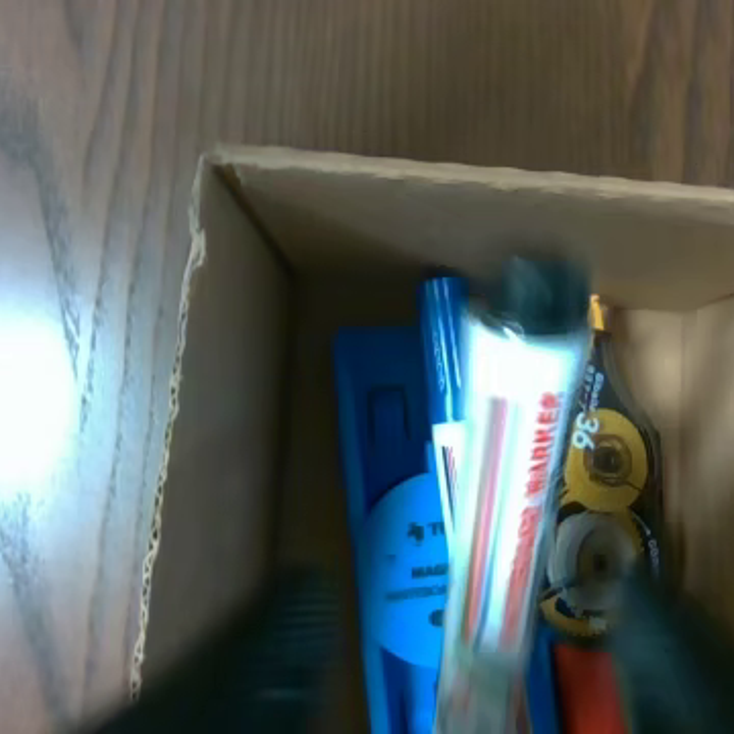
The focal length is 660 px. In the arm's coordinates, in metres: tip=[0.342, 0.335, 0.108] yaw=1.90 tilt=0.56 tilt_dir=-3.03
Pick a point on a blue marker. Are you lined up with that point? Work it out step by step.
Blue marker: at (445, 357)
Going straight down, the gripper lands at: (422, 529)
Gap right in the image ≈ 0.004 m
Gap up in the image ≈ 0.046 m
Image right, in the arm's axes = (cos(yaw), sin(yaw)) = (cos(1.90), sin(1.90)) = (-0.323, 0.946)
Image up, in the arm's axes = (-sin(yaw), cos(yaw)) = (-0.946, -0.323)
Move = gap right × image right + gap up × image up = 0.004 × (-0.323, 0.946) + 0.046 × (-0.946, -0.323) = (-0.045, -0.011) m
New position = tip + move = (0.342, 0.335) + (-0.045, -0.011) = (0.297, 0.324) m
Distance to move = √((-0.045)² + (-0.011)²) = 0.046 m
Lined up (within 0.02 m)? 0.046 ≥ 0.02, so no
